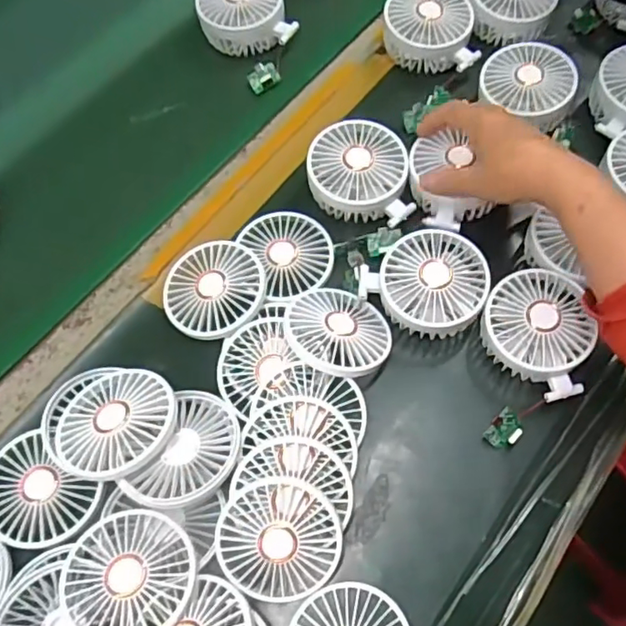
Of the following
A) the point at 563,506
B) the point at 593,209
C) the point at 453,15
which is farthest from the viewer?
the point at 453,15

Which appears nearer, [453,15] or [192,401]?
[192,401]

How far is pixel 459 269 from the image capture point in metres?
0.469

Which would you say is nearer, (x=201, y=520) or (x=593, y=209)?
(x=593, y=209)

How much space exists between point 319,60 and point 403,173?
19.2 cm

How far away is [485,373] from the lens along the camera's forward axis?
455mm

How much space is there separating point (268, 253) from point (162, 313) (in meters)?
0.102

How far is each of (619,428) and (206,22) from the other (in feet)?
1.789

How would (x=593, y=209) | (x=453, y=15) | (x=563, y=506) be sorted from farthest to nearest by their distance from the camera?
1. (x=453, y=15)
2. (x=563, y=506)
3. (x=593, y=209)

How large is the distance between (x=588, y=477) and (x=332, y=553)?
0.206 meters

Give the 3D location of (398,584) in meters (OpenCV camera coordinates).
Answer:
(0.063, 0.199, 0.395)

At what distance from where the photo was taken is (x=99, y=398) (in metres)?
0.442

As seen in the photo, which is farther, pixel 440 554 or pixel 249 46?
pixel 249 46

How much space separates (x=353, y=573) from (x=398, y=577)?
3.3cm

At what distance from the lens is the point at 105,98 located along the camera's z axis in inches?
23.99

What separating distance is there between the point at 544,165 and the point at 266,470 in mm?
290

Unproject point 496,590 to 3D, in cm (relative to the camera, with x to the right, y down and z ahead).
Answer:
(13.2, 20.1, 38.5)

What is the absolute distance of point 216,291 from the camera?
0.484 m

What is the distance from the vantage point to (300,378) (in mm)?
437

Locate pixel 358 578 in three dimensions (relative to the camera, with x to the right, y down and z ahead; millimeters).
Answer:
(33, 195, 399)

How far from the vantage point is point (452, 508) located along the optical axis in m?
0.417

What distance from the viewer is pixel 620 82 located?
1.676ft

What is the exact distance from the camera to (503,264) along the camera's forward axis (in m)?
0.513
